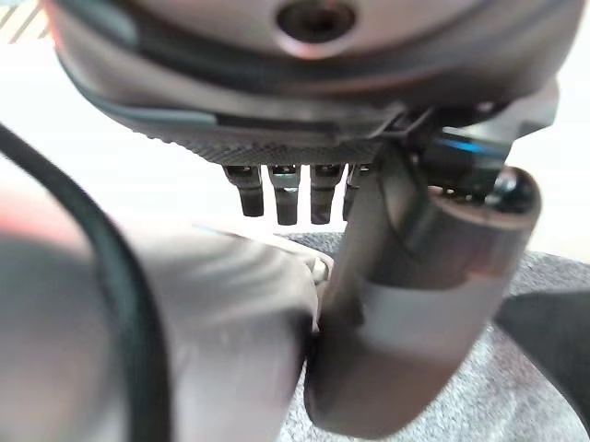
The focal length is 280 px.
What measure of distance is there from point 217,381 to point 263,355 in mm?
14

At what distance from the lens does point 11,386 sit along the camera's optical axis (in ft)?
0.138

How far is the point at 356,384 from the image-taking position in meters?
0.081

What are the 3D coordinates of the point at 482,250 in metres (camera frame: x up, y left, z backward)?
(-0.003, -0.035, -0.056)

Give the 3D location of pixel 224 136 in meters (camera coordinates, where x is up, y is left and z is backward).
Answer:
(0.023, 0.020, -0.067)

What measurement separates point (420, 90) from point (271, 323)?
69mm

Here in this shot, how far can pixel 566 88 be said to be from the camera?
1.715ft

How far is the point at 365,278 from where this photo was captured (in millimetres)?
69

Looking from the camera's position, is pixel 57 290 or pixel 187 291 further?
pixel 187 291

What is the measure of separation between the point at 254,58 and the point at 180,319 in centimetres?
5.5

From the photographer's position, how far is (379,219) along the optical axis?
0.066 m

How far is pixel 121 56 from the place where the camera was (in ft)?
0.152

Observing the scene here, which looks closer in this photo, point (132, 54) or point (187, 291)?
point (132, 54)

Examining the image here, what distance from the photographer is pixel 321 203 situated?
16.8 cm

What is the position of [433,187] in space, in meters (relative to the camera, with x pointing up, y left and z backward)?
(0.010, -0.027, -0.061)

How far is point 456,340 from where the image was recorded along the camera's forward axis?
0.220 ft

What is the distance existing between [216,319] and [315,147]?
2.09 inches

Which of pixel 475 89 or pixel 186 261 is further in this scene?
pixel 186 261

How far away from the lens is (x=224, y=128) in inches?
2.40

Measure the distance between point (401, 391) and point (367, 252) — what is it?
4.3 cm
